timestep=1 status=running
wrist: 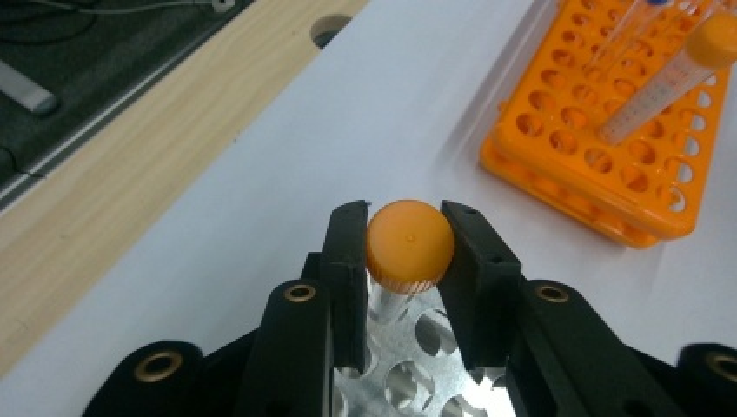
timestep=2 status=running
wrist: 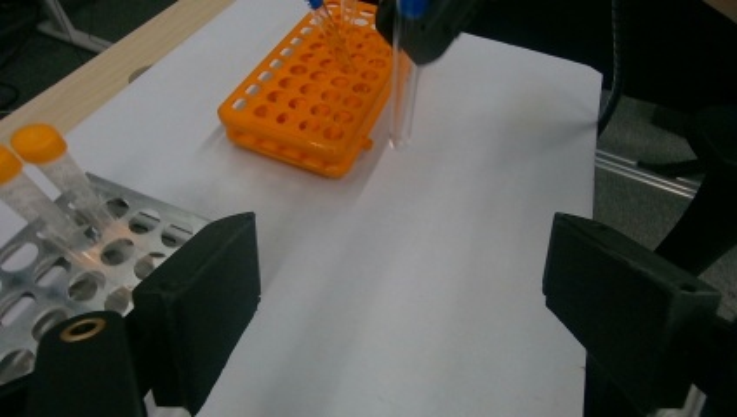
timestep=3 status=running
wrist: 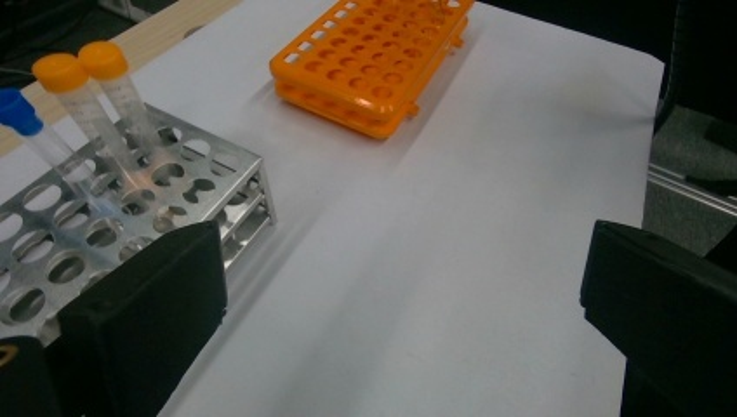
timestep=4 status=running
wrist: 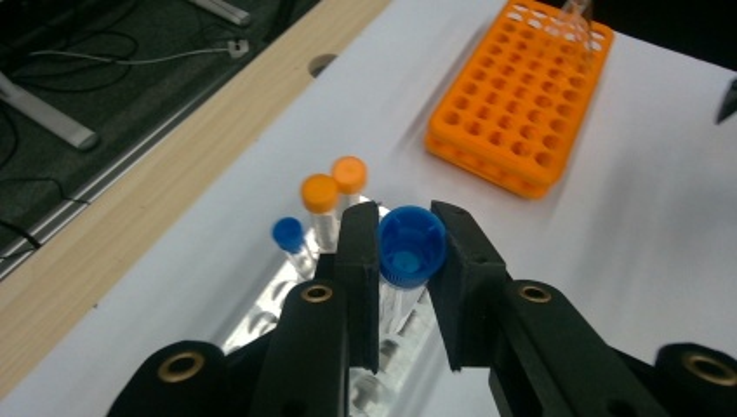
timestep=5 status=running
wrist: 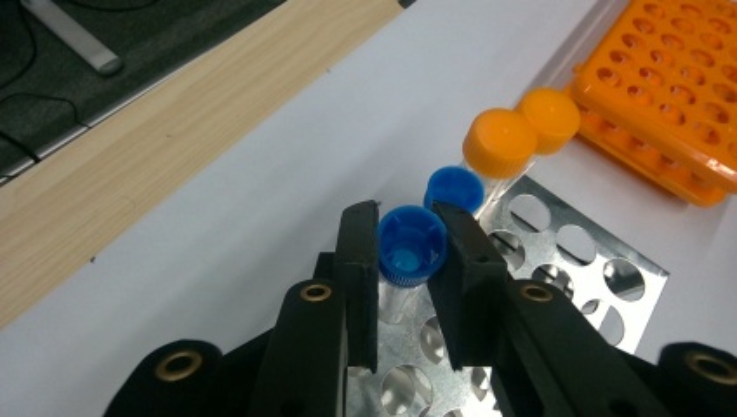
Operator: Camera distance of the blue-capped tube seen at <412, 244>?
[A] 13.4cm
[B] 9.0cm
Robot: B
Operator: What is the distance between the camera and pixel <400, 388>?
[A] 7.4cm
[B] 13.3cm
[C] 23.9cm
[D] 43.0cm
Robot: B
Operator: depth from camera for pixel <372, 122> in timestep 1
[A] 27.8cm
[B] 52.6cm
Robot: A
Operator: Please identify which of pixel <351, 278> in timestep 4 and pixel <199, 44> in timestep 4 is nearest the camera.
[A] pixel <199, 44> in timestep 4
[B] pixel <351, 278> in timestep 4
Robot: B
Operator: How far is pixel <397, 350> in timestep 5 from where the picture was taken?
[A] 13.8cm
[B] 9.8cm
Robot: A
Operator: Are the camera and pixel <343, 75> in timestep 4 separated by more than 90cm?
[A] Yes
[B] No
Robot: B
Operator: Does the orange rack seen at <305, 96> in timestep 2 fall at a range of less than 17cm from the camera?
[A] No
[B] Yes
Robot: A
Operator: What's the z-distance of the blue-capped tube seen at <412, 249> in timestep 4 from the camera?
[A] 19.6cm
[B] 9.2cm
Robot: B
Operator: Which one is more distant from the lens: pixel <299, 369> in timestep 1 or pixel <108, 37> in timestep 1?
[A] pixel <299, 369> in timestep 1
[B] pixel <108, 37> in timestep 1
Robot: B
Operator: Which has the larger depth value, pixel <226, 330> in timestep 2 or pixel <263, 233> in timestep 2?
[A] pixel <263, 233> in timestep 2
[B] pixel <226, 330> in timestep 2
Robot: A
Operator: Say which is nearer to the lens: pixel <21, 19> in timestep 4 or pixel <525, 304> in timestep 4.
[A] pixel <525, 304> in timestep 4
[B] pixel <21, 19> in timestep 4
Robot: A
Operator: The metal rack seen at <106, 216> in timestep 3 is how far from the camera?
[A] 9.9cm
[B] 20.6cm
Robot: B
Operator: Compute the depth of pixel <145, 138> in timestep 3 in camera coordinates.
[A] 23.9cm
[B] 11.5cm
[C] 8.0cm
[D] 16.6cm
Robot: A
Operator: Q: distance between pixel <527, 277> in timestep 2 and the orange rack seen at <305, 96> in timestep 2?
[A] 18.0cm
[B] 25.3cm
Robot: B
